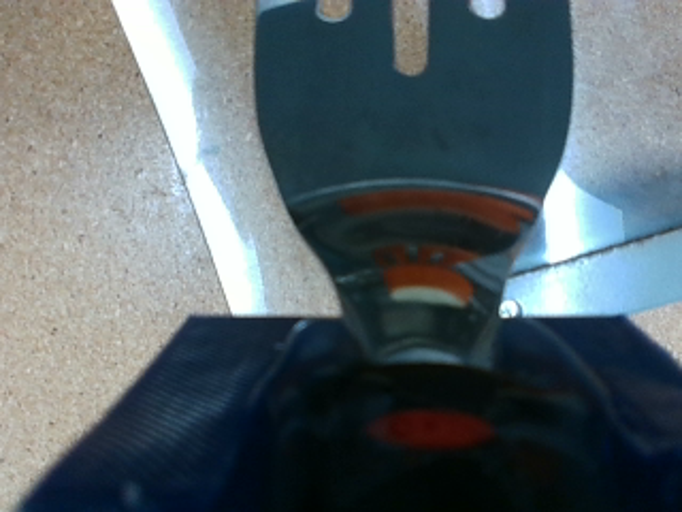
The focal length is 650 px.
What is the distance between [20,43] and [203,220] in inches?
3.81

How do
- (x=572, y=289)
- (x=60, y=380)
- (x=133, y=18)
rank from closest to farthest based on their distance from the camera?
1. (x=572, y=289)
2. (x=133, y=18)
3. (x=60, y=380)

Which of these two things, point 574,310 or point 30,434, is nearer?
point 574,310

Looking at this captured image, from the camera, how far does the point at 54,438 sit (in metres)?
0.29

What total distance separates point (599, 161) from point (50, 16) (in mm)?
221

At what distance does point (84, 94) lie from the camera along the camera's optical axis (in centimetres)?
25.8

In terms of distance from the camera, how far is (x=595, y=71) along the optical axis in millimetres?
252

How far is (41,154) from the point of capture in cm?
26.3

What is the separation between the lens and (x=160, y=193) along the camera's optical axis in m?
0.27

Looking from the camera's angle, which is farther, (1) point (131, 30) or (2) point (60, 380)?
(2) point (60, 380)

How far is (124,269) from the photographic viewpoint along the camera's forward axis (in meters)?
0.27

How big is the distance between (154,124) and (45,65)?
0.05 m

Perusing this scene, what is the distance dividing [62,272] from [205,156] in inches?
3.07

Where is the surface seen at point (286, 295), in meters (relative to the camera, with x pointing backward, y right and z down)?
(-0.273, -0.027, 0.017)

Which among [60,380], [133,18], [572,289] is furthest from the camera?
[60,380]

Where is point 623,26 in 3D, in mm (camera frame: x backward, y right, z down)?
(-248, 103, -86)

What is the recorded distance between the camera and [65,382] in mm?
283

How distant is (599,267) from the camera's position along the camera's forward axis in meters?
0.21

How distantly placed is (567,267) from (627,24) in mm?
105

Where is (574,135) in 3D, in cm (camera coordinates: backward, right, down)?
(-25.7, 8.7, -4.7)

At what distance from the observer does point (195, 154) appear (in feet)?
0.86

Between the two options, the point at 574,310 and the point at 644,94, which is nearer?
the point at 574,310

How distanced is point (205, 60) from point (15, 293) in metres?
0.13
